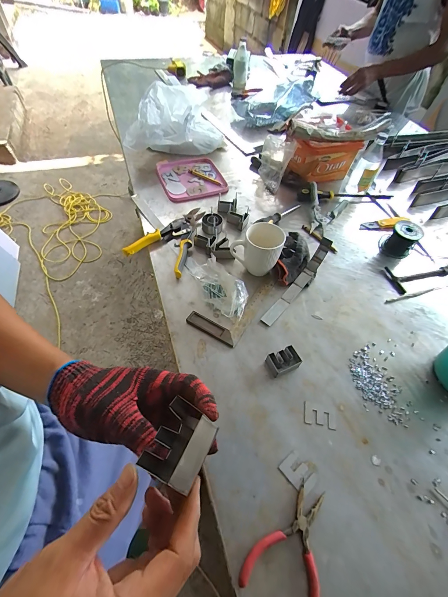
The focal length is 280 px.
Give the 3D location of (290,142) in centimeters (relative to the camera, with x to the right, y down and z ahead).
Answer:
(20.0, -47.0, 84.3)

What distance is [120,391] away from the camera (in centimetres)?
26.0

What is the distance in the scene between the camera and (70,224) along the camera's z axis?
5.929ft

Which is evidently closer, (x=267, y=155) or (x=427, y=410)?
(x=427, y=410)

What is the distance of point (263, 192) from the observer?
0.89m

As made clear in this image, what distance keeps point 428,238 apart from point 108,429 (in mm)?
914

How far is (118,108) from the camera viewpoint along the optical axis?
136.9 cm

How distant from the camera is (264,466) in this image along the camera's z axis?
0.44 m

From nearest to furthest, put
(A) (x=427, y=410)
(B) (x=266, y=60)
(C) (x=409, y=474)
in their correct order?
1. (C) (x=409, y=474)
2. (A) (x=427, y=410)
3. (B) (x=266, y=60)

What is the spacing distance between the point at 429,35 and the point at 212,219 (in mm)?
1544

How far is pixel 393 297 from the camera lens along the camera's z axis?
650 mm

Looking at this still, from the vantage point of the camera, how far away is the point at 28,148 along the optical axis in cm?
224.3

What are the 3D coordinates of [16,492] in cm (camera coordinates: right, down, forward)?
(-20.4, 19.0, 27.5)

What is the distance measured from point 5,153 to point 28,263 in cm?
105.4

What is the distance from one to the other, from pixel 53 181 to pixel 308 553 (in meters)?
2.45

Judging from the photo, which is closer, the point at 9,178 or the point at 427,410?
the point at 427,410

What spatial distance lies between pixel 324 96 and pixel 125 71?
97.3 centimetres

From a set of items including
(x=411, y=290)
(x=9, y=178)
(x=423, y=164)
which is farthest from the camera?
(x=9, y=178)

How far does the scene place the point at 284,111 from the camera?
112.5cm

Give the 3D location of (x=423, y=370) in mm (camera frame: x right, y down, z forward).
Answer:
(389, 141, 548)

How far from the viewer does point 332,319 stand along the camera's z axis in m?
0.61

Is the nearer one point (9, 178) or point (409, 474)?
point (409, 474)

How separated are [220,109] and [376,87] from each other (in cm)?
71.0
